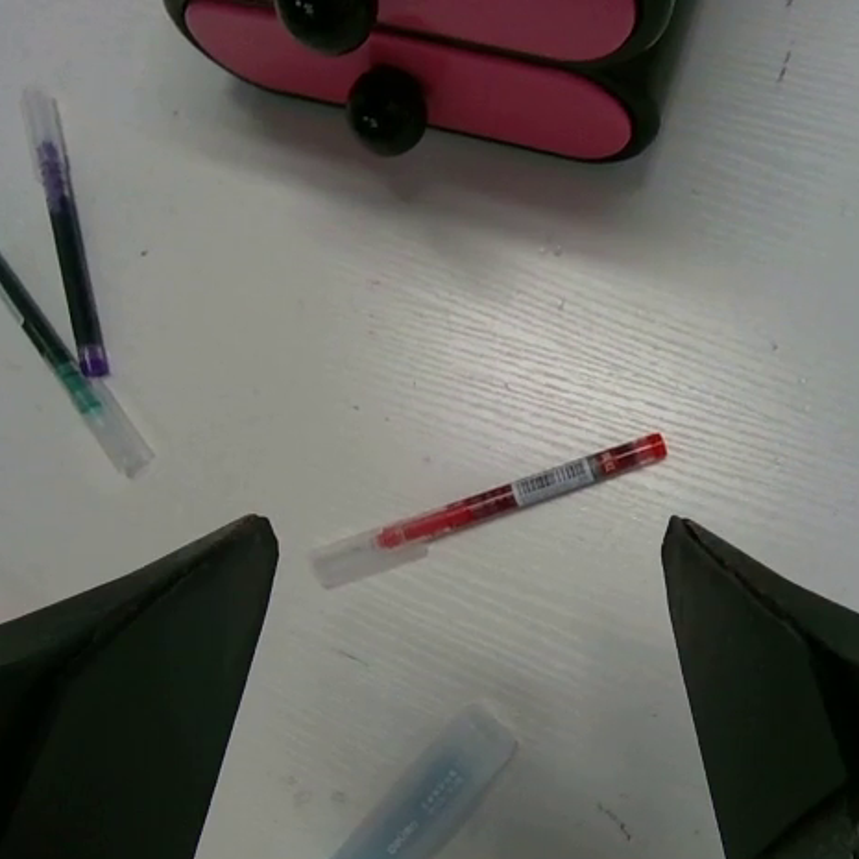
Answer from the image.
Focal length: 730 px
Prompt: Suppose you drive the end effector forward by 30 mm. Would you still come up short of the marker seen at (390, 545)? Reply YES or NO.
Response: YES

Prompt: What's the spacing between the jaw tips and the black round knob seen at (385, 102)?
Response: About 185 mm

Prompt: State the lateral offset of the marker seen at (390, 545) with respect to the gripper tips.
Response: 36 mm to the left

